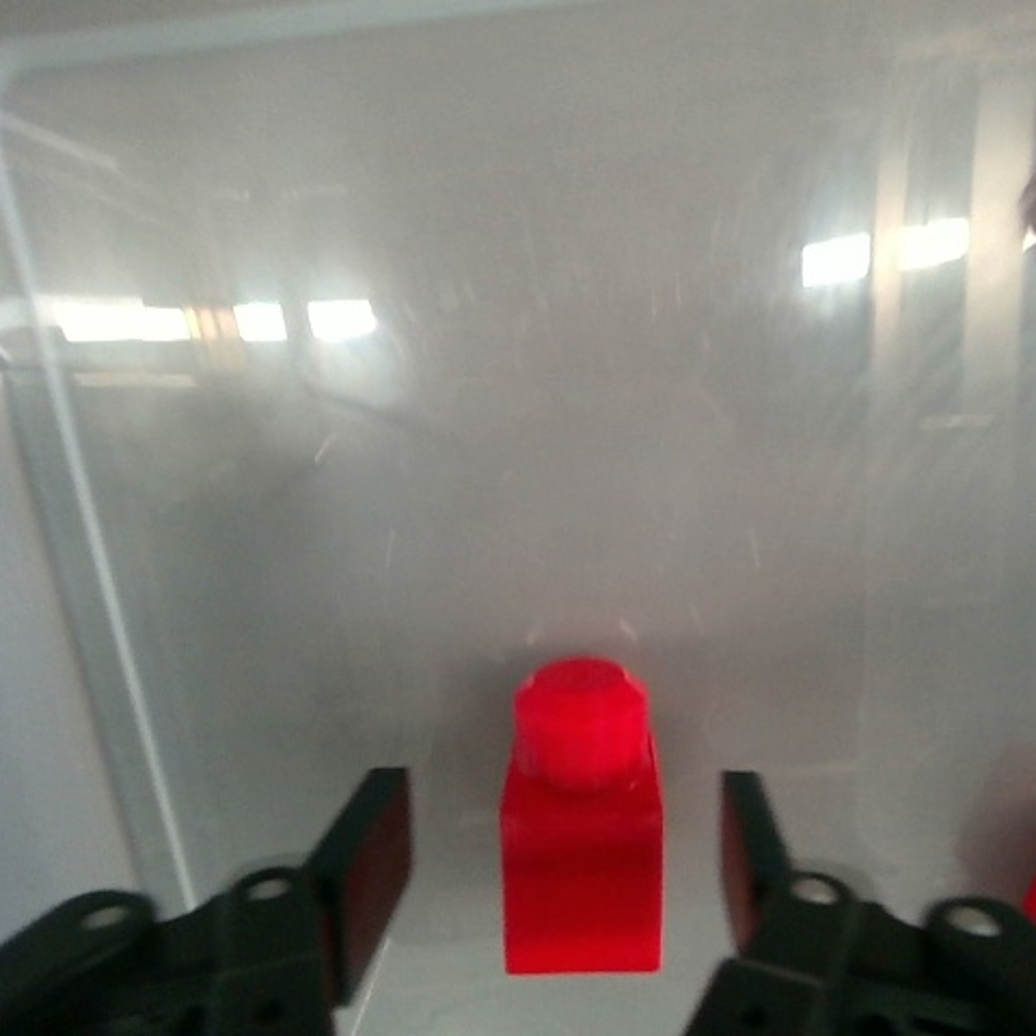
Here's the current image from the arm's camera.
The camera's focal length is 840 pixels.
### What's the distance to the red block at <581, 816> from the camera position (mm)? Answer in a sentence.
The camera sees the red block at <581, 816> at a depth of 154 millimetres.

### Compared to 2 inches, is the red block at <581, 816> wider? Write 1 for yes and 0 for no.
0

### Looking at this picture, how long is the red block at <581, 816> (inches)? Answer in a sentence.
The true length of the red block at <581, 816>, not its pixel size, is 2.4 inches.

